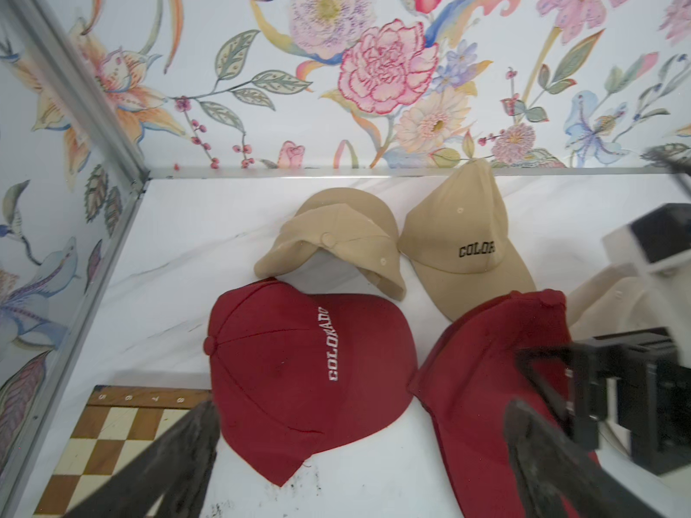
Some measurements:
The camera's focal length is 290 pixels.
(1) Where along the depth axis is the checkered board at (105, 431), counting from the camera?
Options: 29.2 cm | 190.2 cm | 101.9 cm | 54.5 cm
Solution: 29.2 cm
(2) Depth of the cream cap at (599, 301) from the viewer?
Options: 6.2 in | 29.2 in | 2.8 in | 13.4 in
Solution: 13.4 in
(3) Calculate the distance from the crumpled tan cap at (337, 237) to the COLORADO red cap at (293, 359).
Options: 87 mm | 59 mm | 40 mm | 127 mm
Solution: 127 mm
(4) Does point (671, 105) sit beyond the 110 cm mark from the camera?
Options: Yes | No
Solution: No
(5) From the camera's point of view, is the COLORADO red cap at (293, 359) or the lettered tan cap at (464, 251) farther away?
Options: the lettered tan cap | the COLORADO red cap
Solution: the lettered tan cap
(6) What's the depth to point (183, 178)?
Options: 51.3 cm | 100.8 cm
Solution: 51.3 cm
